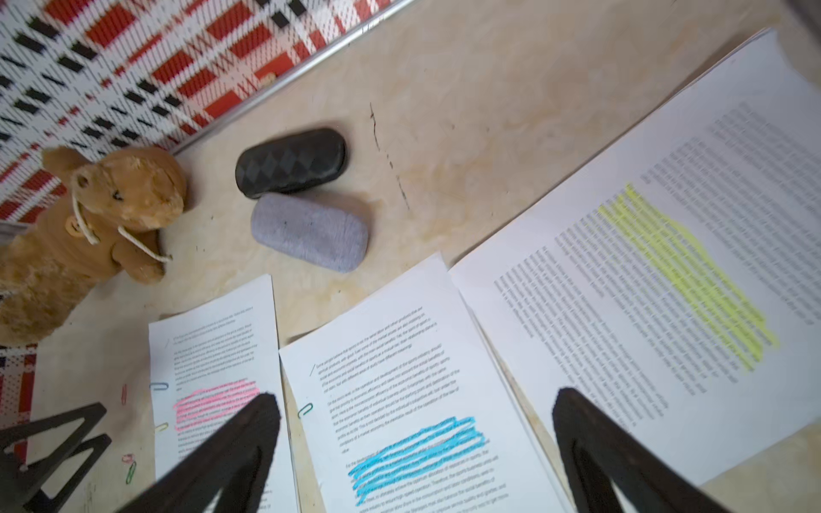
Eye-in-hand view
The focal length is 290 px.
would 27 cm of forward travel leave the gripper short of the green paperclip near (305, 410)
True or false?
false

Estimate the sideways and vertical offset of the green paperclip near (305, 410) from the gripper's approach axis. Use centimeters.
12.2 cm left, then 20.0 cm down

